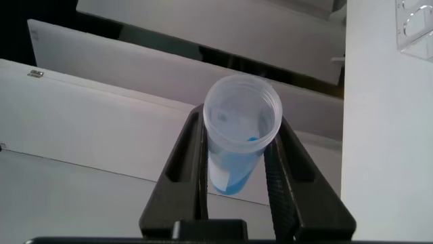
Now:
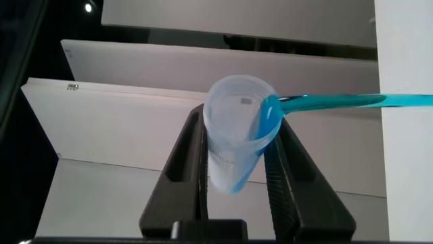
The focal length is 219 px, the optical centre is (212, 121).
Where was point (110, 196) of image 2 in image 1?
[60, 196]
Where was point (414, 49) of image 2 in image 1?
[374, 104]
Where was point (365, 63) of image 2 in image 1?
[327, 98]
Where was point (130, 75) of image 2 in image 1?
[102, 71]
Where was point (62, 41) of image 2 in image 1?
[29, 21]
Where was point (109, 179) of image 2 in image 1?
[62, 178]
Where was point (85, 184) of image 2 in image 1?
[31, 181]
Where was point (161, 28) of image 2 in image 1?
[141, 28]
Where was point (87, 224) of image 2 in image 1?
[26, 226]
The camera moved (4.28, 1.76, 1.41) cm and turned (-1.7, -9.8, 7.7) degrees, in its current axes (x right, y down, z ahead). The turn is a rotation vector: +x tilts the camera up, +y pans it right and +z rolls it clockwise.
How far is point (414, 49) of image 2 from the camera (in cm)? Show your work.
Match in image 1: (374, 104)
Lens distortion: small
With the camera's turn undone = (374, 104) rotated by (1.7, 9.8, -7.7) degrees = (437, 66)
Shift in x = 437 - 414 = 23 px
Pixels from centre = 437 - 212 = 225 px
Depth = (focal length * move right - pixels from centre * move ahead) / shift = (219 * 4.28 - 225 * 1.41) / 23 = (937.32 - 317.25) / 23 = 620.07 / 23 = 27.0 cm
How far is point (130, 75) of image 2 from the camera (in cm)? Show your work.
Match in image 1: (102, 71)
Lens distortion: small
With the camera's turn undone = (102, 71) rotated by (1.7, 9.8, -7.7) degrees = (139, 80)
Shift in x = 139 - 130 = 9 px, too small to triangulate
Estimated depth ~ 109.4 cm
